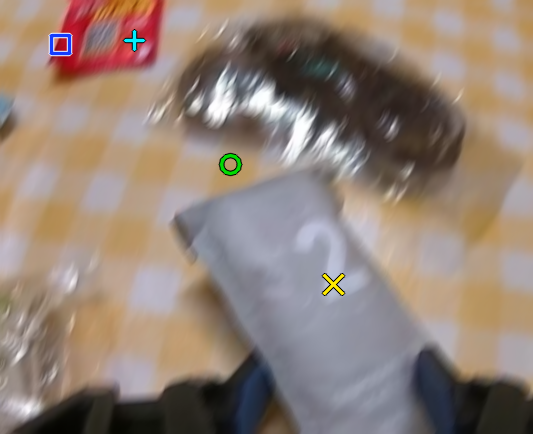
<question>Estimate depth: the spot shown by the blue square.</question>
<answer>25.2 centimetres.</answer>
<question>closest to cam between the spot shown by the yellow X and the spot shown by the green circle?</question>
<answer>The spot shown by the yellow X.</answer>
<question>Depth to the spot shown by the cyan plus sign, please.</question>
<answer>25.3 centimetres.</answer>
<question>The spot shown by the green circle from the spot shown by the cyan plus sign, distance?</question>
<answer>10.2 centimetres.</answer>
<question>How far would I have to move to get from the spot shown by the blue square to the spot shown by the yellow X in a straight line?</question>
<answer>22.2 centimetres.</answer>
